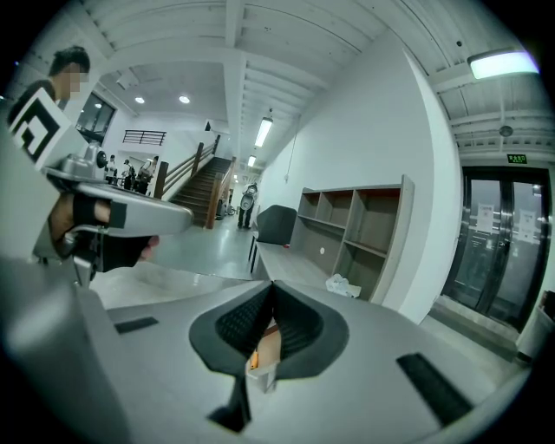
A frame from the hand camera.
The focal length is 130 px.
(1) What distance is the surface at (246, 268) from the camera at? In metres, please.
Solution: 1.5 m
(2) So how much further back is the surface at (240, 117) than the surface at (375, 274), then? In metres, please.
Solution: 1.7 m
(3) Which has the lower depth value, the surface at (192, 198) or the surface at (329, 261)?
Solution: The surface at (329, 261)
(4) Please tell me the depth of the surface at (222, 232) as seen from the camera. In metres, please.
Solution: 2.8 m
